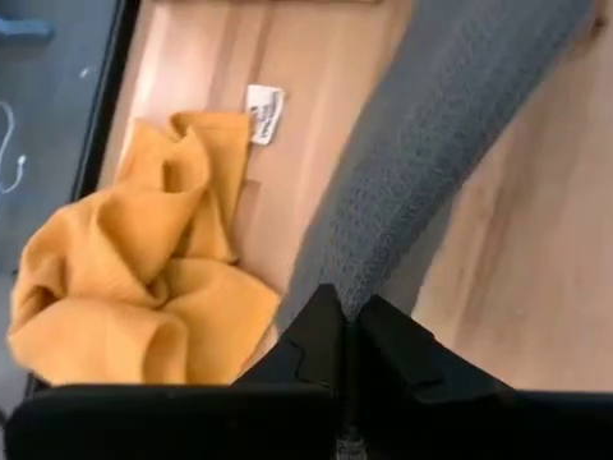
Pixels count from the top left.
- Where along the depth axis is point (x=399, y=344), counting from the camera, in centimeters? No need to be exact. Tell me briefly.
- The range from the camera to point (x=399, y=344) is 7 centimeters.
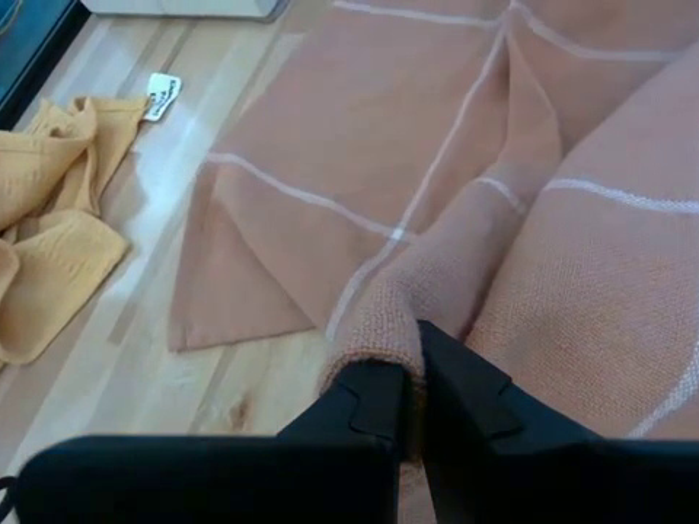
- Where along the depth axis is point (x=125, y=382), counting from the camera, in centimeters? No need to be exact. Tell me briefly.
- The range from the camera to point (x=125, y=382) is 32 centimeters.
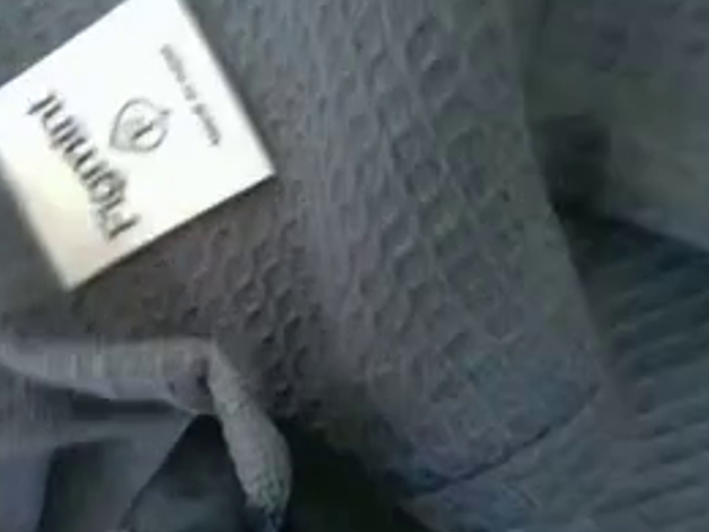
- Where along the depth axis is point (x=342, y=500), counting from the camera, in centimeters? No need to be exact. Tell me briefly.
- The range from the camera to point (x=342, y=500) is 8 centimeters.
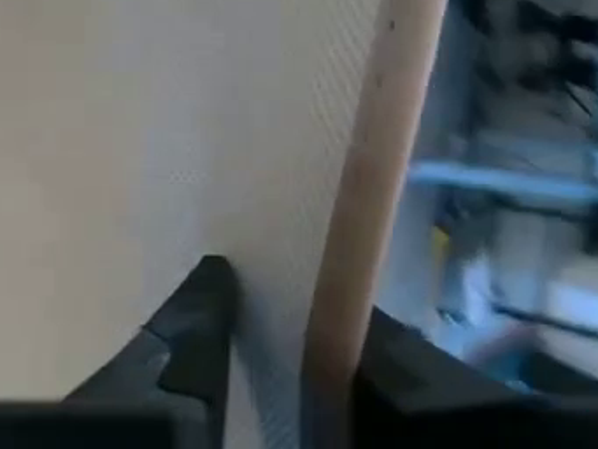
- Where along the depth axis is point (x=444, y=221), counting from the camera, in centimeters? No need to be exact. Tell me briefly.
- The range from the camera to point (x=444, y=221) is 292 centimeters.
